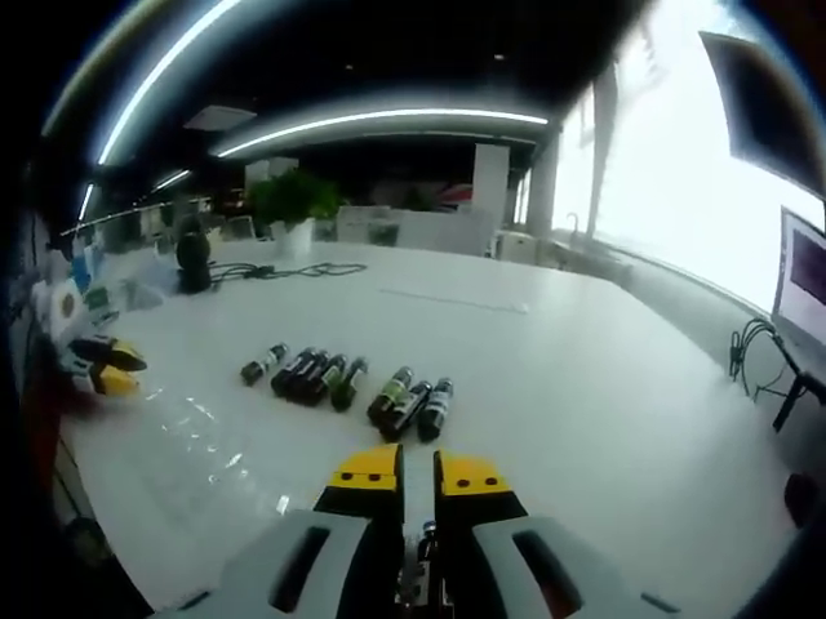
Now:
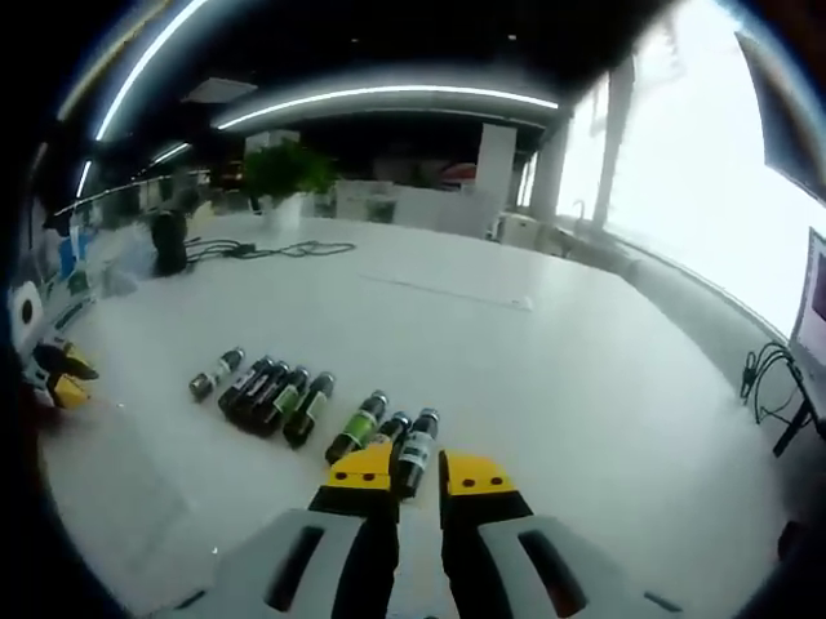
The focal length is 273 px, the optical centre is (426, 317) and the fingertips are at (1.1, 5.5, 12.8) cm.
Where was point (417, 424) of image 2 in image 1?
[438, 388]
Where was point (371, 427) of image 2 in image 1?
[401, 390]
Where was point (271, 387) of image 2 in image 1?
[317, 368]
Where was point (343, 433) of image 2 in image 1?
[382, 394]
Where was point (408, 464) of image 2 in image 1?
[433, 412]
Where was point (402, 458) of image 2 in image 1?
[427, 408]
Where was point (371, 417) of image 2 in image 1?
[401, 384]
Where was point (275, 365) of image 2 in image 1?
[317, 354]
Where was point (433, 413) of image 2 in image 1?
[449, 381]
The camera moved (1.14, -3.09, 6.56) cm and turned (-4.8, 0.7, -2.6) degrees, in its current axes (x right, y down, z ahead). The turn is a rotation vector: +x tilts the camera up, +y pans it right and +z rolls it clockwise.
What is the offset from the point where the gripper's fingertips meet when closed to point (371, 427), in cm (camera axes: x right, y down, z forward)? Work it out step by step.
Match in image 1: (401, 390)
Lens distortion: too large to triangulate
Depth by eye ~ 17.1 cm
Right of the camera ~ -3.7 cm
Down from the camera ~ 7.5 cm
From the fingertips = (right, down, depth) - fingertips = (-3.7, 7.5, 17.1) - (1.1, 5.5, 12.8) = (-4.8, 2.0, 4.3) cm
Between the fingers? no
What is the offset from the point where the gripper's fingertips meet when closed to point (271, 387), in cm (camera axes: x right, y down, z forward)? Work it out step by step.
Match in image 1: (317, 368)
Lens distortion: too large to triangulate
Depth by eye ~ 18.4 cm
Right of the camera ~ -12.1 cm
Down from the camera ~ 5.5 cm
From the fingertips = (right, down, depth) - fingertips = (-12.1, 5.5, 18.4) - (1.1, 5.5, 12.8) = (-13.2, 0.0, 5.6) cm
Between the fingers? no
